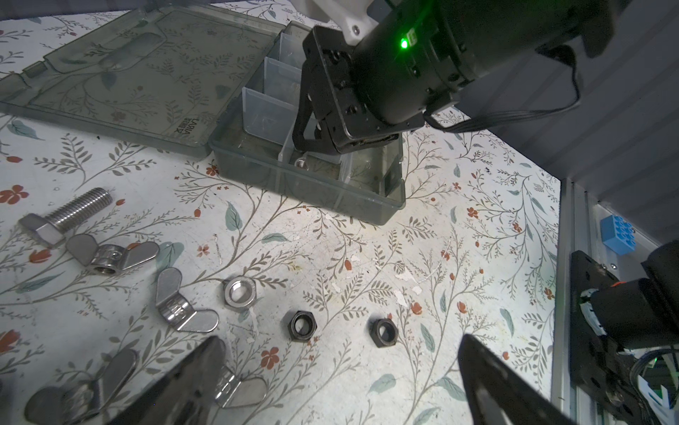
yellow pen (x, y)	not in this picture
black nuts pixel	(x=301, y=326)
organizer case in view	YES
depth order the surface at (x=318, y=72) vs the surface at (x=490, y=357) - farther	the surface at (x=318, y=72)
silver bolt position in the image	(x=66, y=216)
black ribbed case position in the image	not visible
